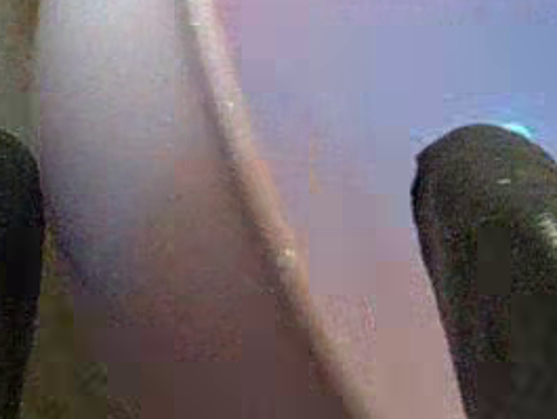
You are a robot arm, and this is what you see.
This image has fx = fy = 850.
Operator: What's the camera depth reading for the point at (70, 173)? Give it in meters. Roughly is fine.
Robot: 0.09
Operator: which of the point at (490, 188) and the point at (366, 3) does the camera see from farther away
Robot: point at (366, 3)
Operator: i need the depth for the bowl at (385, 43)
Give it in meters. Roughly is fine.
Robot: 0.19
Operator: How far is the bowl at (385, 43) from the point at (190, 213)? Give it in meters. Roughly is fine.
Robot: 0.12
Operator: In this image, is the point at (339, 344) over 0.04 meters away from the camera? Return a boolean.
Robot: True
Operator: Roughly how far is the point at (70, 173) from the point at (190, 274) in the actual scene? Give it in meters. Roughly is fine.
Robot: 0.02
